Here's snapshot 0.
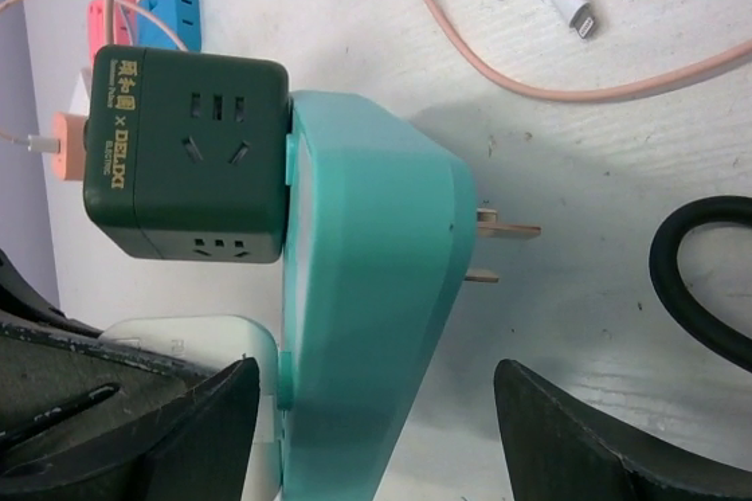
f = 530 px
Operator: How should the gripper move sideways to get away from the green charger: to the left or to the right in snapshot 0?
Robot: right
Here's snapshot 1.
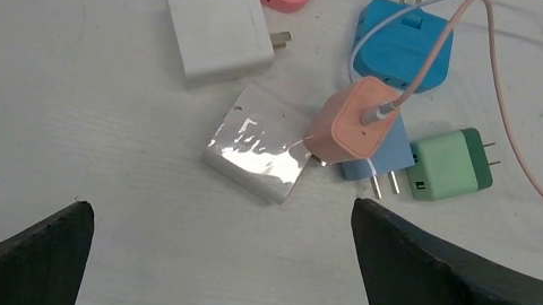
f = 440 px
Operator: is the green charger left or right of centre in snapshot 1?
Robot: right
